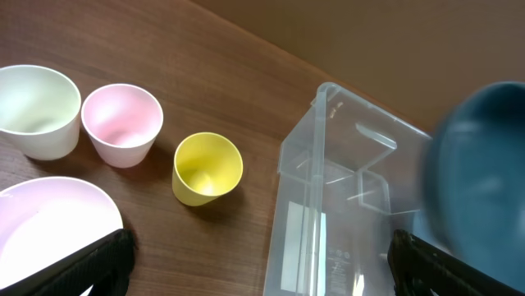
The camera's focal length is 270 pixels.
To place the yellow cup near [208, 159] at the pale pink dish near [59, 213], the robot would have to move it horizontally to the left in the image.
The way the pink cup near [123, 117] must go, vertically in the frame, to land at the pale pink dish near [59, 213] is down.
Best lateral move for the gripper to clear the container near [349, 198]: left.
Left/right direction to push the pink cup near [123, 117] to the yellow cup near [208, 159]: right.
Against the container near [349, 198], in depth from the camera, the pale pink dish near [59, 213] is closer.
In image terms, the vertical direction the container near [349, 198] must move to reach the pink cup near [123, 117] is up.
